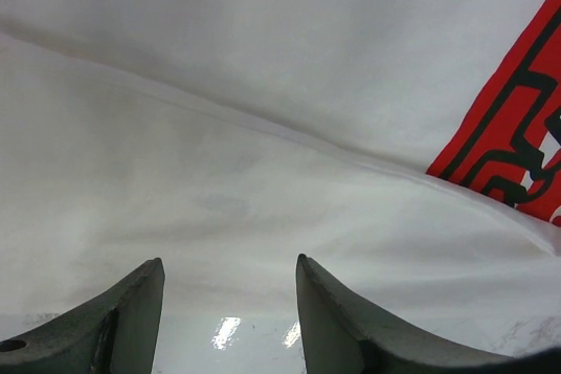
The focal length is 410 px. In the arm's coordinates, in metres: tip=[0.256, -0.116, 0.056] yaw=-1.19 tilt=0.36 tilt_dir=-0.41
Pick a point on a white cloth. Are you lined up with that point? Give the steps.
White cloth: at (69, 171)
Spot straight below the gripper: (200, 196)
Gap right in the picture ≈ -0.052 m
Gap up in the picture ≈ 0.022 m
Picture right, in the arm's axes = (cos(yaw), sin(yaw)) = (cos(-1.19), sin(-1.19)) = (0.372, -0.928)
Picture up, in the arm's axes = (-sin(yaw), cos(yaw)) = (0.928, 0.372)
Move = gap right × picture right + gap up × picture up = -0.052 × (0.372, -0.928) + 0.022 × (0.928, 0.372) = (0.001, 0.056) m
Target = tip + move = (0.256, -0.116) + (0.001, 0.056) = (0.257, -0.060) m
Length of the move = √(0.001² + 0.056²) = 0.056 m
Lined up (within 0.02 m)? 0.056 ≥ 0.02, so no
